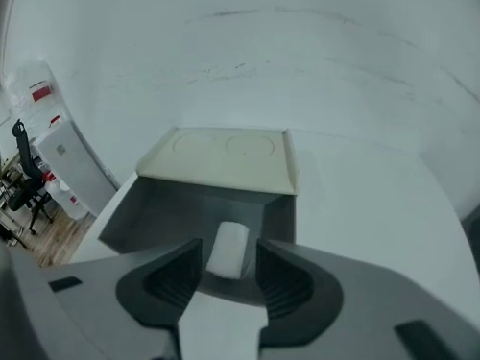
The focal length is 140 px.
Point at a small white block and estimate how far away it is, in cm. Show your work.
Location: (230, 246)
Opposite edges: (213, 245), (245, 255)
Span in pixels = sqrt((245 - 213)^2 + (255 - 245)^2) = 34 px
Real span ≈ 3.5 cm
Depth = focal length * real span / span in pixels = 140 * 3.5 / 34 = 14.4 cm
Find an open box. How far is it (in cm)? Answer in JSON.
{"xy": [161, 205], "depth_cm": 22.5}
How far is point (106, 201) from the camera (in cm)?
95.1
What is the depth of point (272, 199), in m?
0.192
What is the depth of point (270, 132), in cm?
24.4
